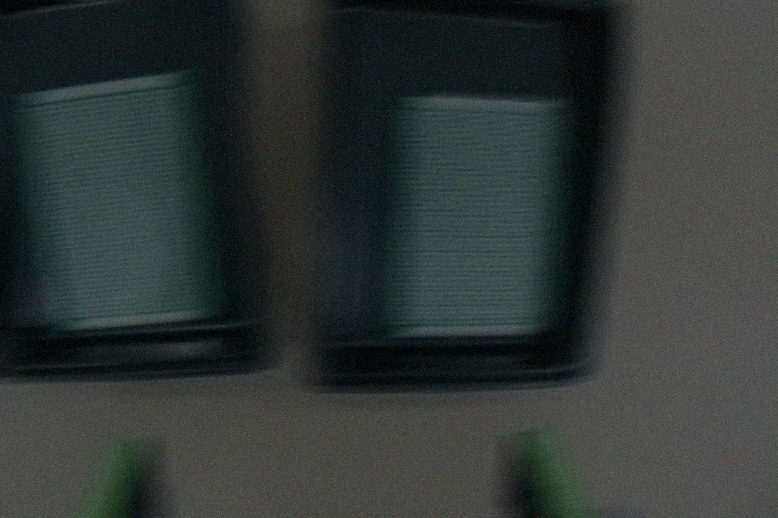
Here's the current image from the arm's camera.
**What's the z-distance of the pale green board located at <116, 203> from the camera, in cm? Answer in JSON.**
{"answer_cm": 30.8}

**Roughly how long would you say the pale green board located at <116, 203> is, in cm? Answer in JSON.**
{"answer_cm": 12.0}

